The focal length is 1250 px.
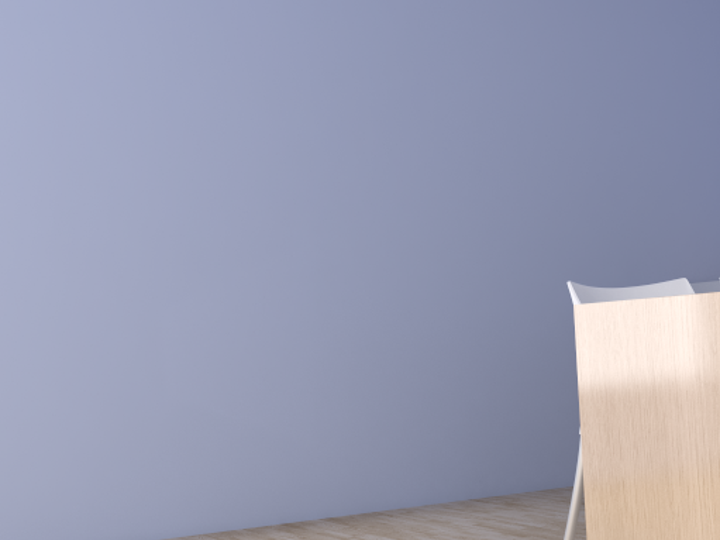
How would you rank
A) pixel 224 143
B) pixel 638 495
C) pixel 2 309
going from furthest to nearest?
pixel 224 143, pixel 2 309, pixel 638 495

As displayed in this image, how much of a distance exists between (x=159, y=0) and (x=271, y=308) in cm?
117

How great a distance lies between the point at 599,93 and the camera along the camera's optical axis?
5457 millimetres

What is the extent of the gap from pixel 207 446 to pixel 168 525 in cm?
31

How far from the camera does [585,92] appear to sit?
5.42 m

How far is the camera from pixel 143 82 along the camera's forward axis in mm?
4504

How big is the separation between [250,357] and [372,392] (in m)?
0.53

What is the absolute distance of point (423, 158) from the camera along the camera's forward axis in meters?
5.02

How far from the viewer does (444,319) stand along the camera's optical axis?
5005 mm

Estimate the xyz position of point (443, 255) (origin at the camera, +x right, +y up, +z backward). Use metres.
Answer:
(0.34, 0.06, -5.02)

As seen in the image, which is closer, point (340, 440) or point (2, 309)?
point (2, 309)

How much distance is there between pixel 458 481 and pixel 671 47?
2.23m

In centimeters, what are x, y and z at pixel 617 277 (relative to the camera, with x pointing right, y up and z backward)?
(113, -3, -543)

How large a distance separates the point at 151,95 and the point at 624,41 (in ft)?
7.25

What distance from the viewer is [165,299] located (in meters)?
4.48

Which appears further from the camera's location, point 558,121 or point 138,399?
point 558,121

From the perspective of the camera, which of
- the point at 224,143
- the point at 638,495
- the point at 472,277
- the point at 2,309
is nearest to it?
the point at 638,495

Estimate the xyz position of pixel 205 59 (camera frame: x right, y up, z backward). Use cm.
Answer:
(-56, 76, -462)

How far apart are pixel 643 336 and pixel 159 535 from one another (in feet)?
7.03

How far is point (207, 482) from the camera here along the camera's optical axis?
449 centimetres

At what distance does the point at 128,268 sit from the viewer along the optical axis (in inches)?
174

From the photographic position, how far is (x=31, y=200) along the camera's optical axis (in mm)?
4291

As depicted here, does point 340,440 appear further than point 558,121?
No
